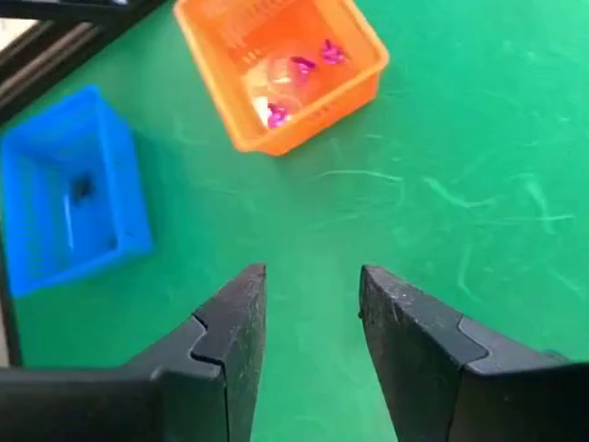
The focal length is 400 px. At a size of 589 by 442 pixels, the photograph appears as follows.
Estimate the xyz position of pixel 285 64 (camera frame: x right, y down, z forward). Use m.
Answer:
(-0.008, -0.131, 0.334)

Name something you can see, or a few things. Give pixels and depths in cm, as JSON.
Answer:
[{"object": "dark trinket", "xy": [80, 186], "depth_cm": 38.1}]

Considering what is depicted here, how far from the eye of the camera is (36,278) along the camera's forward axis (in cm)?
32.3

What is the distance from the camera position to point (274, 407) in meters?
0.283

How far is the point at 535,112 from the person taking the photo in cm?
26.7

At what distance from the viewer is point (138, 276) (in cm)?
34.4

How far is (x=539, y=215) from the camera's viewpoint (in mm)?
254

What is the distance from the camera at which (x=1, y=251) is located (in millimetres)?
406

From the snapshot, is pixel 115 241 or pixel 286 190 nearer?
pixel 286 190

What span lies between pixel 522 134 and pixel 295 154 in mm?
159

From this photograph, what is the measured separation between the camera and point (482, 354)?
6.2 centimetres

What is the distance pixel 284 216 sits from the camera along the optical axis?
0.311 meters

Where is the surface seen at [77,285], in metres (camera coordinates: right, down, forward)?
(-0.201, 0.060, 0.364)

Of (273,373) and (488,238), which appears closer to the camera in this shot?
(488,238)

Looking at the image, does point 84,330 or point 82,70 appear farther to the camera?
point 82,70

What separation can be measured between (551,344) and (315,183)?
0.183 metres

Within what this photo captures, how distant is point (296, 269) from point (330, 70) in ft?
0.523

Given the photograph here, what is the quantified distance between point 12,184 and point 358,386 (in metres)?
0.328
